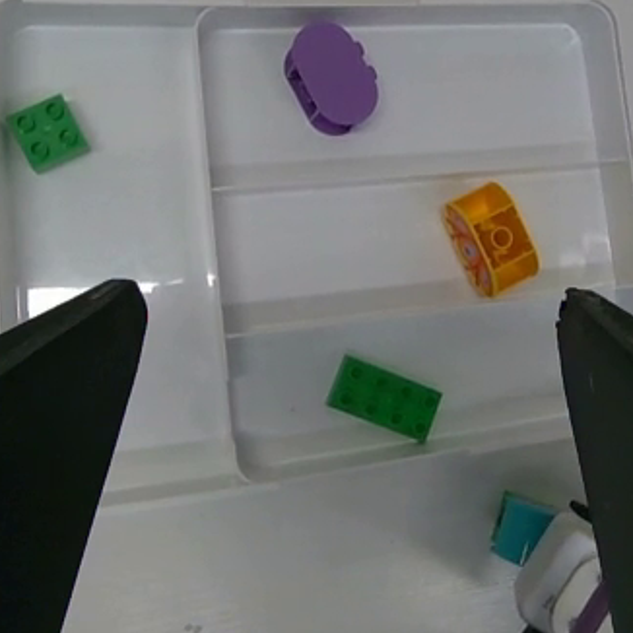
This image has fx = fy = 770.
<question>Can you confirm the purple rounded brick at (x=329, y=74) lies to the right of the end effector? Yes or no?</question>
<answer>no</answer>
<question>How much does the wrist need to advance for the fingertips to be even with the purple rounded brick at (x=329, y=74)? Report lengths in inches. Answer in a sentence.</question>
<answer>Along where the gripper points, the separation between its tips and the purple rounded brick at (x=329, y=74) is 10.3 inches.</answer>
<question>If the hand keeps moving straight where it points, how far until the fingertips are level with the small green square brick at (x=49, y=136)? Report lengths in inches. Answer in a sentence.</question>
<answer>To be level with the small green square brick at (x=49, y=136), the gripper must still advance 8.3 inches.</answer>
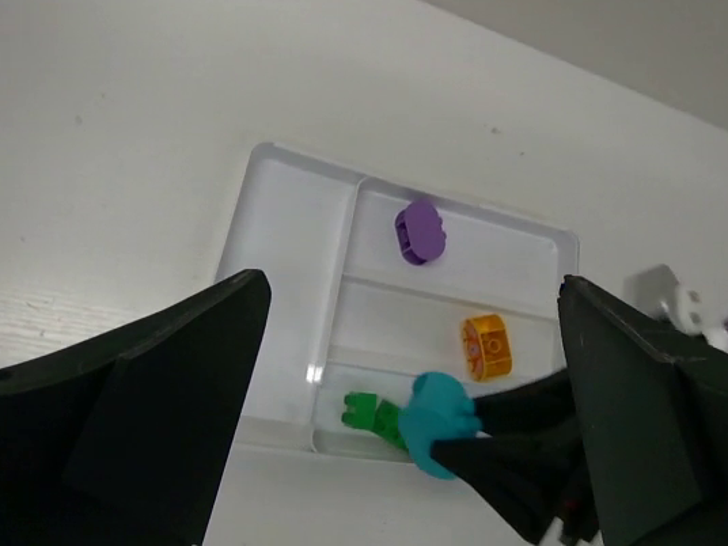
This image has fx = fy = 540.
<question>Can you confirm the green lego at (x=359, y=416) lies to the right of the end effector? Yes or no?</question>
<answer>no</answer>
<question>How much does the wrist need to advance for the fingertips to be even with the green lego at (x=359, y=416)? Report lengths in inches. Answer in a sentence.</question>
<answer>Along where the gripper points, the separation between its tips and the green lego at (x=359, y=416) is 3.7 inches.</answer>
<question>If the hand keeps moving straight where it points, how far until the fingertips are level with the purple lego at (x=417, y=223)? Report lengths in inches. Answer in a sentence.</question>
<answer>To be level with the purple lego at (x=417, y=223), the gripper must still advance 10.5 inches.</answer>
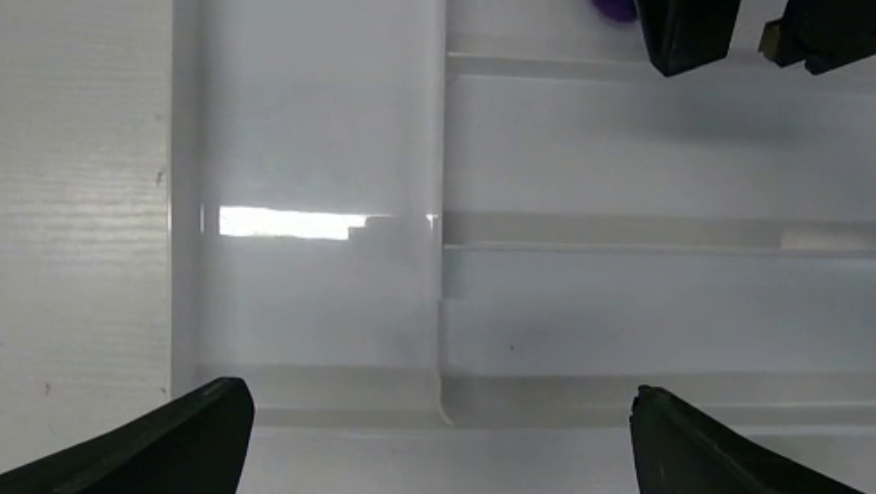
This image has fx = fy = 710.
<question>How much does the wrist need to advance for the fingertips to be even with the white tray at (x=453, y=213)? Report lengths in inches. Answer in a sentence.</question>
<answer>Along where the gripper points, the separation between its tips and the white tray is 6.6 inches.</answer>
